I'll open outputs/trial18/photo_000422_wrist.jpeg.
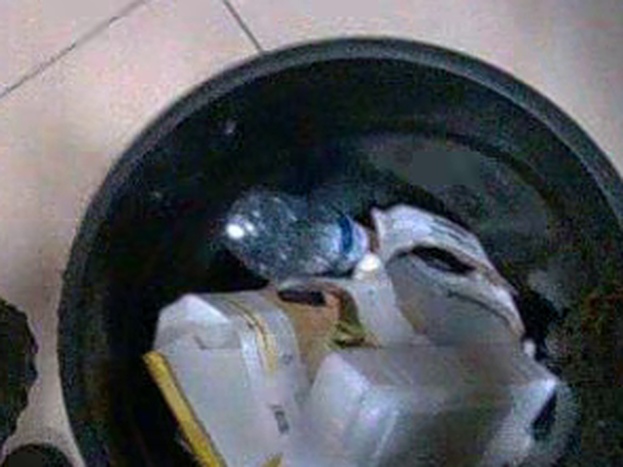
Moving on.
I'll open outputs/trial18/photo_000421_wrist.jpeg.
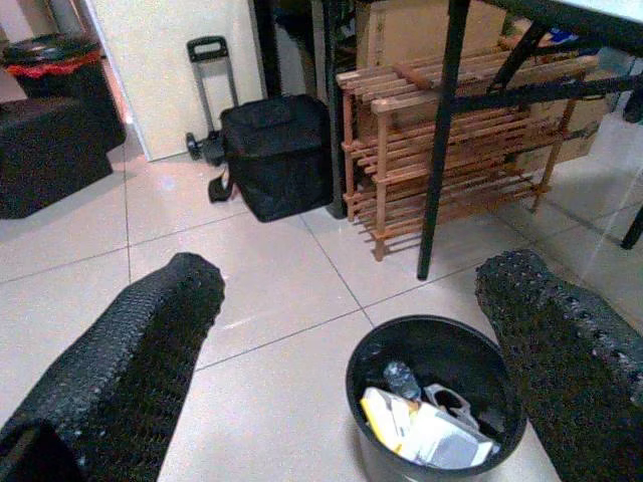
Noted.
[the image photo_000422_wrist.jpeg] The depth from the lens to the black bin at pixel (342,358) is 38.3 cm.
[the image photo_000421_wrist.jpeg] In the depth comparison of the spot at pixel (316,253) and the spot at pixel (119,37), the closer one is the spot at pixel (316,253).
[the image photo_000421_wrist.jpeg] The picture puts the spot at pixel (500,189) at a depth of 121.9 cm.
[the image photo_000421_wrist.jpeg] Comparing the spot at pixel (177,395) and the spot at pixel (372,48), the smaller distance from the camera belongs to the spot at pixel (177,395).
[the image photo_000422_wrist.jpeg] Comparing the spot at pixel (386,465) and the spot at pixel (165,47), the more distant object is the spot at pixel (165,47).
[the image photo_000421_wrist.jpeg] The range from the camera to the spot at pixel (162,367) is 7.1 cm.
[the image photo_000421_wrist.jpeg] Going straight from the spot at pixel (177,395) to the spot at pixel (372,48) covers 108.4 cm.
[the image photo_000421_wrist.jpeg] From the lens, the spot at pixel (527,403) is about 8.6 cm away.
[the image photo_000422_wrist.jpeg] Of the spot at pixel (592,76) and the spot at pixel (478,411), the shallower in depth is the spot at pixel (478,411).
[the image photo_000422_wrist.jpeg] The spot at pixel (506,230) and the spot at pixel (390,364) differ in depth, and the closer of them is the spot at pixel (390,364).
